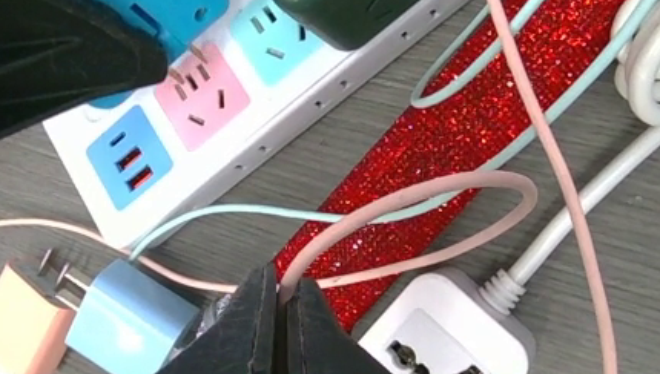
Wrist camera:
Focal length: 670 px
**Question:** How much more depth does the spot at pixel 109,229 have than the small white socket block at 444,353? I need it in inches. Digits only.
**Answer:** 2.1

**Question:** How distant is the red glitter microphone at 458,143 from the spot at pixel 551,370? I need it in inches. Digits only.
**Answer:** 3.6

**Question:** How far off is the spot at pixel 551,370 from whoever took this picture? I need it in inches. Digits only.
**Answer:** 9.6

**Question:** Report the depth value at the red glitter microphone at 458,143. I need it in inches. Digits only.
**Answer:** 8.9

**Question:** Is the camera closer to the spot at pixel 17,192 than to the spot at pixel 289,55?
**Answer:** no

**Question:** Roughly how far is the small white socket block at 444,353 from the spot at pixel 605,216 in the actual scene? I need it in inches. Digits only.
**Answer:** 3.0

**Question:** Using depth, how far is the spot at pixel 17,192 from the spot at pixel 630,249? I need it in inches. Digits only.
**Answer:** 11.3

